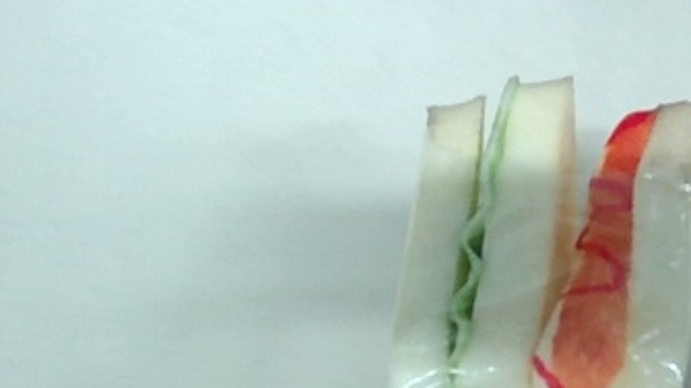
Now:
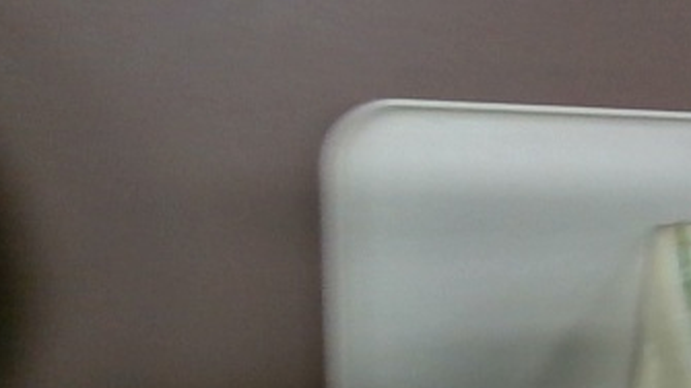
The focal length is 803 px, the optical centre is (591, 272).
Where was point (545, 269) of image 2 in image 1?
[301, 260]
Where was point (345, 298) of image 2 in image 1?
out of view
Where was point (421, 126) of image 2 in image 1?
out of view
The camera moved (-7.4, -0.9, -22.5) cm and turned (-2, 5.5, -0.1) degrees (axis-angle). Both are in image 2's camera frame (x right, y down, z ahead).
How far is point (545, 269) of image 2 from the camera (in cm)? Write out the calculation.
Match in image 1: (301, 260)
Lens distortion: small
With the camera's turn undone = (301, 260) rotated by (2, -5.5, 0.1) degrees = (210, 230)
Disparity in x = 210 - 545 = -335 px
Pixels from centre = 210 - 591 = -381 px
Depth = (focal length * move right - pixels from centre * move ahead) / disparity = (803 * (-7.4) - (-381) * (-22.5)) / (-335) = (-5942.2 - 8572.5) / (-335) = -14514.7 / (-335) = 43.3 cm
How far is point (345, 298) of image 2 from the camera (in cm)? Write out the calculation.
Match in image 1: out of view, so can't triangulate
Depth ≈ 41.2 cm
